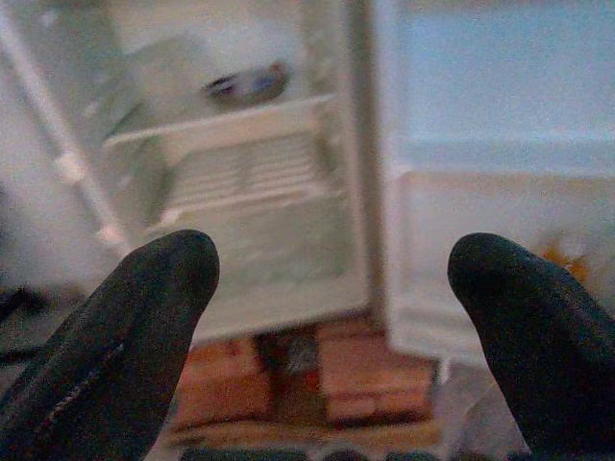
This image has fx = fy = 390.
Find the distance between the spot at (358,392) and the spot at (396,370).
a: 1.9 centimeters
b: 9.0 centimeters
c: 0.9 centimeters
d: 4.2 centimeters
b
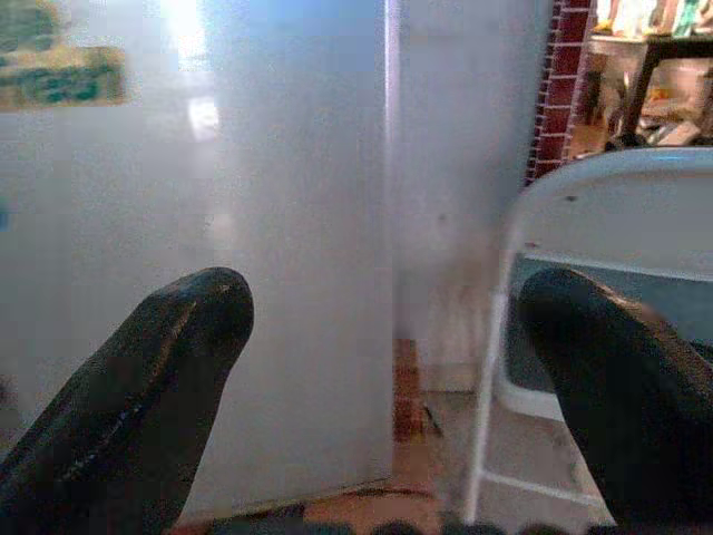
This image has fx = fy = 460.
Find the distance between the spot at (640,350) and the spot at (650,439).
1.3 centimeters
